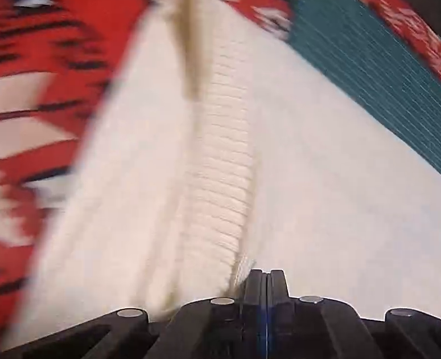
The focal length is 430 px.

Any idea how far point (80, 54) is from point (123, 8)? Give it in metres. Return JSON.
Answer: {"answer_m": 0.038}
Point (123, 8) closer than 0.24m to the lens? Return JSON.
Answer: {"answer": true}
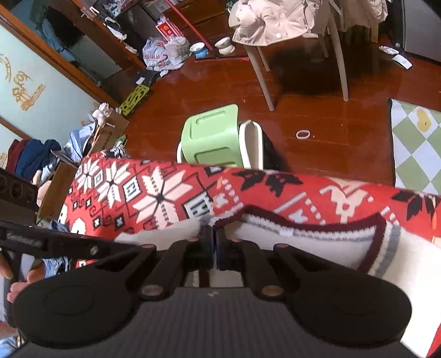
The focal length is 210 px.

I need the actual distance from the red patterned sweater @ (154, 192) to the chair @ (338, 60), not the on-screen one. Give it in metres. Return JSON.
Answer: {"answer_m": 0.741}
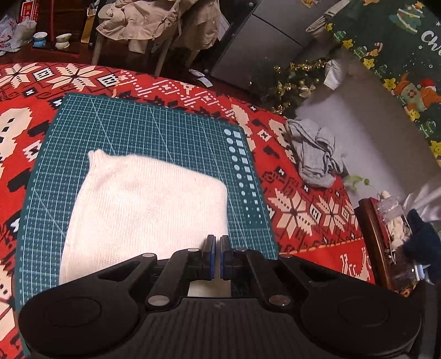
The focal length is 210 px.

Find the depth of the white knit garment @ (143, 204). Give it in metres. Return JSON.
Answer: {"answer_m": 0.155}
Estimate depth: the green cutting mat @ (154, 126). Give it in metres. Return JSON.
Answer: {"answer_m": 0.262}
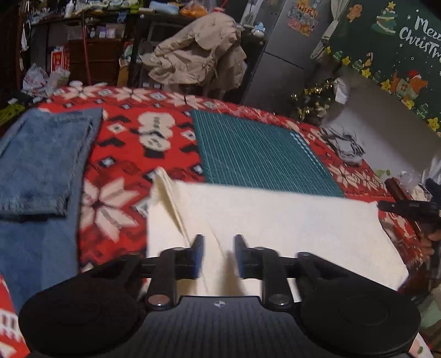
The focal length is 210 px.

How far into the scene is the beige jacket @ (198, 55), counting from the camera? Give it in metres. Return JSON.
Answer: {"answer_m": 0.888}
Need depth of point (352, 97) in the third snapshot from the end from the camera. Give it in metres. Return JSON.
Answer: {"answer_m": 0.674}
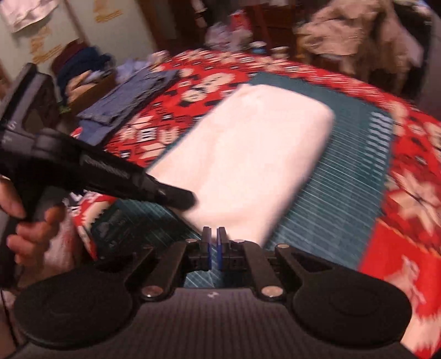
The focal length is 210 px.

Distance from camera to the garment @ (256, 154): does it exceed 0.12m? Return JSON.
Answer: {"answer": true}
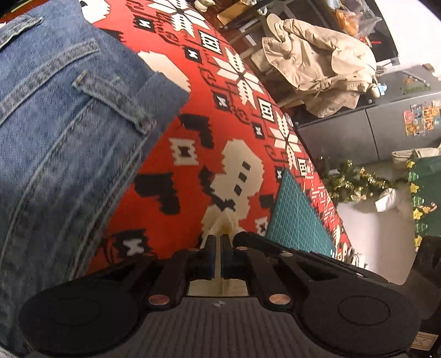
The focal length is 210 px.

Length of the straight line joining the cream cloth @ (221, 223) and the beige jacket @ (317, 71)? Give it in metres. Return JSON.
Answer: {"answer_m": 0.828}
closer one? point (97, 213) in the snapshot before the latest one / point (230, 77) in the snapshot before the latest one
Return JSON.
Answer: {"answer": "point (97, 213) in the snapshot before the latest one"}
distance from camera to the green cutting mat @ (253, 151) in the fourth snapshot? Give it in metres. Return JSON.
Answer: {"answer_m": 0.372}
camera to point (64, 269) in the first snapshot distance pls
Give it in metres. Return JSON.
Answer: {"answer_m": 0.131}
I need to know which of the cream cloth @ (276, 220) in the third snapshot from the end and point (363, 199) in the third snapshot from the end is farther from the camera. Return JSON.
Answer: {"answer": "point (363, 199) in the third snapshot from the end"}
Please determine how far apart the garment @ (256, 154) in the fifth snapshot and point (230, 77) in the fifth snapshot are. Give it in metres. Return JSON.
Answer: {"answer_m": 0.292}
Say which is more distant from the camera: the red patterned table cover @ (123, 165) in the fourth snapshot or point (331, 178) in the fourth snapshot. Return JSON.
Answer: {"answer": "point (331, 178) in the fourth snapshot"}
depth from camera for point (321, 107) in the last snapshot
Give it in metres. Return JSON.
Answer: {"answer_m": 0.931}
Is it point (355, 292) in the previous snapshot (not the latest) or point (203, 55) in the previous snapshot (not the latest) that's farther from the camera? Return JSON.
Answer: {"answer": "point (203, 55) in the previous snapshot (not the latest)"}
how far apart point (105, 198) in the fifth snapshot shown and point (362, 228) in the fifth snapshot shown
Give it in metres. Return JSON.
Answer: {"answer_m": 0.353}
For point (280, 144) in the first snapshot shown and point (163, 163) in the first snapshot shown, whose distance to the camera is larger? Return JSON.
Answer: {"answer": "point (280, 144) in the first snapshot shown"}
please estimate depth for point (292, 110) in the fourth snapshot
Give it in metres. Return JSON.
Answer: {"answer_m": 1.549}
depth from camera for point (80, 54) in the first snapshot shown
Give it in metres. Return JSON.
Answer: {"answer_m": 0.169}
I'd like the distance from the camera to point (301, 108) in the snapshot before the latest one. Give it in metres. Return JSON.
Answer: {"answer_m": 0.242}
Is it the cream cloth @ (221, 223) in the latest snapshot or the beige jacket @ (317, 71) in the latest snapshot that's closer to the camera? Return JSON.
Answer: {"answer": "cream cloth"}
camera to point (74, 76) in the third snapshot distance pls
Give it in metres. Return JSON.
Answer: {"answer_m": 0.233}
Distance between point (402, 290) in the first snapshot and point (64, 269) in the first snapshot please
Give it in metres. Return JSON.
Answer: {"answer_m": 0.193}
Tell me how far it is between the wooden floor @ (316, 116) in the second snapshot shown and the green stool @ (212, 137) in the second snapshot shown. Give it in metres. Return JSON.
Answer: {"answer_m": 0.512}
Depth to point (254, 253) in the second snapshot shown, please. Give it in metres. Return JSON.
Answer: {"answer_m": 0.081}
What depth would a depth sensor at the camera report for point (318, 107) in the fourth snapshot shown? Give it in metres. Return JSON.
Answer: {"answer_m": 1.374}
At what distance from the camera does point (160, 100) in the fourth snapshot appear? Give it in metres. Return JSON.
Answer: {"answer_m": 0.413}
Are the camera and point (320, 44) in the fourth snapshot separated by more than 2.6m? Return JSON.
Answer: {"answer": false}
